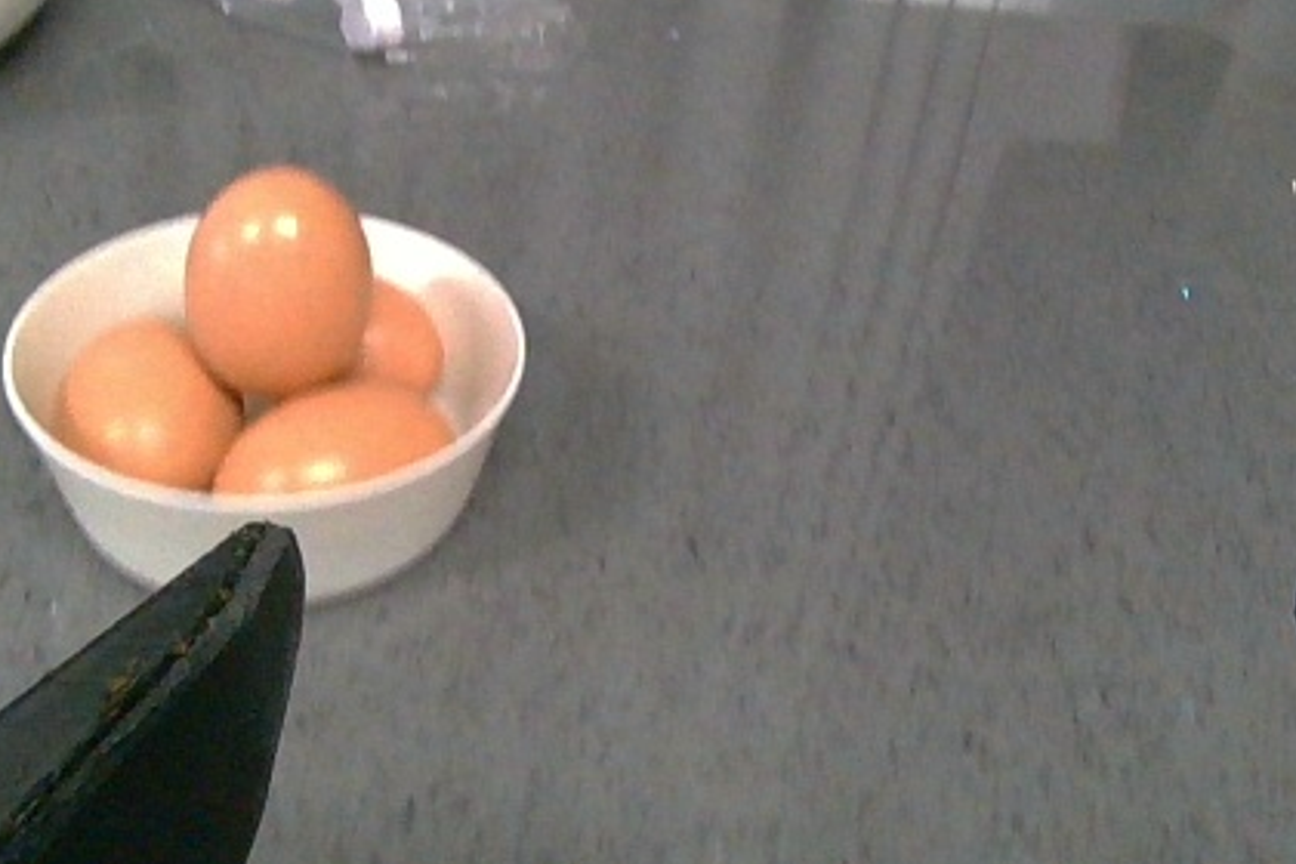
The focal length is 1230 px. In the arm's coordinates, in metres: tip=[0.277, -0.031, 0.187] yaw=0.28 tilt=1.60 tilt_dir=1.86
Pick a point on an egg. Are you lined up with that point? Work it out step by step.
Egg: at (276, 279)
Spot straight below the gripper: below the picture
Error right in the picture ≈ -0.091 m
Error up in the picture ≈ 0.164 m
Picture right, in the arm's axes = (cos(yaw), sin(yaw)) = (cos(0.28), sin(0.28)) = (0.961, 0.276)
Picture up, in the arm's axes = (-sin(yaw), cos(yaw)) = (-0.276, 0.961)
Move = error right × picture right + error up × picture up = -0.091 × (0.961, 0.276) + 0.164 × (-0.276, 0.961) = (-0.133, 0.132) m
New position = tip + move = (0.277, -0.031) + (-0.133, 0.132) = (0.144, 0.101) m
Distance to move = √((-0.133)² + 0.132²) = 0.187 m
Lined up (within 0.02 m)? 0.187 ≥ 0.02, so no
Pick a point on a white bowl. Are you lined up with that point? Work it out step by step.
White bowl: at (418, 489)
Spot straight below the gripper: below the picture
Error right in the picture ≈ -0.054 m
Error up in the picture ≈ 0.135 m
Picture right, in the arm's axes = (cos(yaw), sin(yaw)) = (cos(0.28), sin(0.28)) = (0.961, 0.276)
Picture up, in the arm's axes = (-sin(yaw), cos(yaw)) = (-0.276, 0.961)
Move = error right × picture right + error up × picture up = -0.054 × (0.961, 0.276) + 0.135 × (-0.276, 0.961) = (-0.089, 0.115) m
New position = tip + move = (0.277, -0.031) + (-0.089, 0.115) = (0.188, 0.084) m
Distance to move = √((-0.089)² + 0.115²) = 0.145 m
Lined up (within 0.02 m)? 0.145 ≥ 0.02, so no
